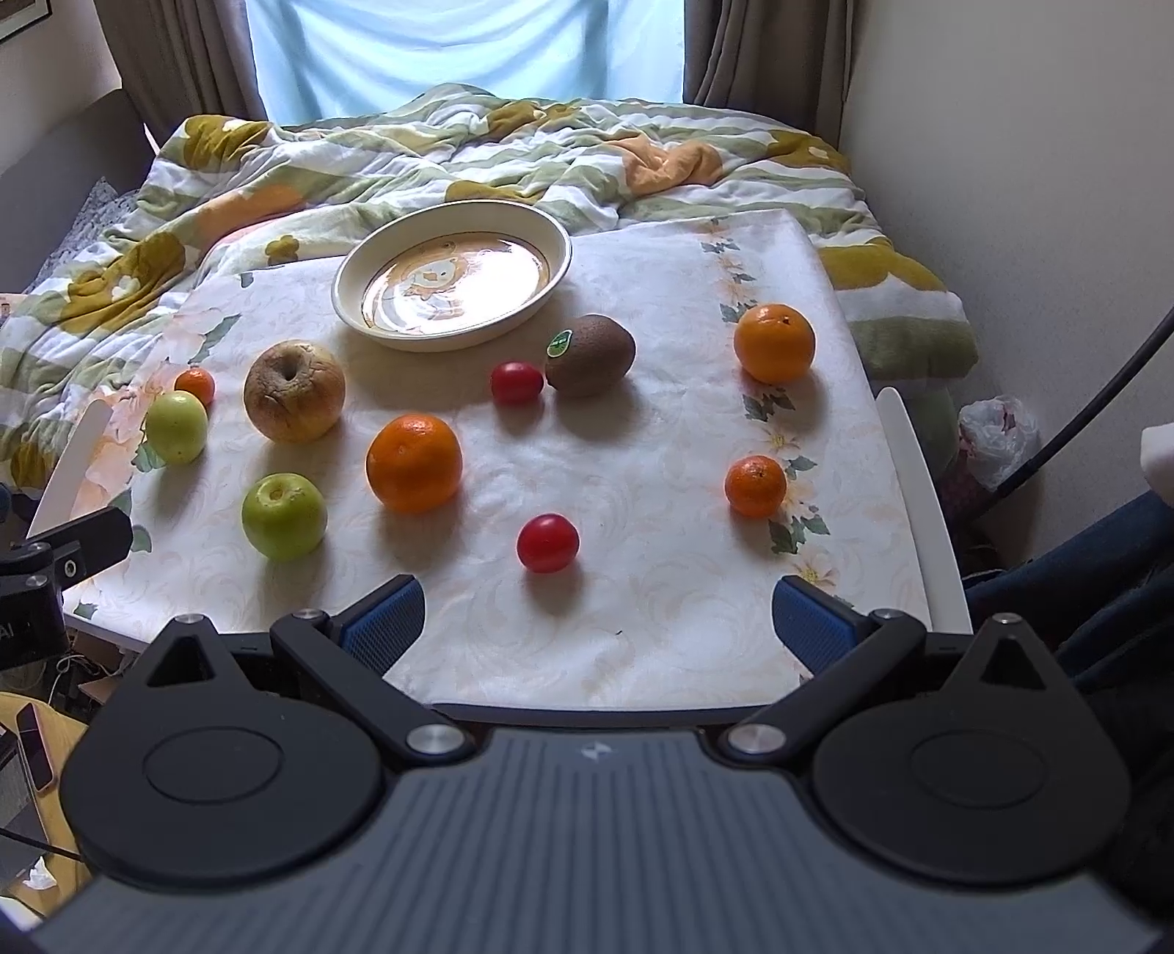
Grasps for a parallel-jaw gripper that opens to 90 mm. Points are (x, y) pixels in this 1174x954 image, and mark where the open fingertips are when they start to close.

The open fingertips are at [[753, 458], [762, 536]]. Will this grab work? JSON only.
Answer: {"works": true}

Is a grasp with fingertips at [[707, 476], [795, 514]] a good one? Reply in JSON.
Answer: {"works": true}

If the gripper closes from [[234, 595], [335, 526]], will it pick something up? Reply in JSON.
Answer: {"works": false, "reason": "slips"}

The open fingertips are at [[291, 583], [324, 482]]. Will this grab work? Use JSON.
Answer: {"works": true}

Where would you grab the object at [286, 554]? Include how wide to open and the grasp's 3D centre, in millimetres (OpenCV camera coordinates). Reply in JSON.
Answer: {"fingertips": [[254, 572], [337, 489]], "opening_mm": 73, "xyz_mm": [-175, 46, 285]}

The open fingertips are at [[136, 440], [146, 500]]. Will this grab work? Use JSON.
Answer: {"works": false, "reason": "misses"}

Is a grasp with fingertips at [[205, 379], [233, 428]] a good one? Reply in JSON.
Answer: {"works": false, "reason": "misses"}

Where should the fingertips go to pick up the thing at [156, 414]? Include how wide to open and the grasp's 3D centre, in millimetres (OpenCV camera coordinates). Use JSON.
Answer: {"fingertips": [[142, 470], [223, 398]], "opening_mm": 87, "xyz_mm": [-307, -13, 323]}

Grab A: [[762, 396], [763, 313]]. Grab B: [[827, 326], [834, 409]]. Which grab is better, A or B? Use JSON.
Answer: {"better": "A", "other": "misses"}

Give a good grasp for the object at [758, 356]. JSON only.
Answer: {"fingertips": [[718, 326], [824, 385]]}

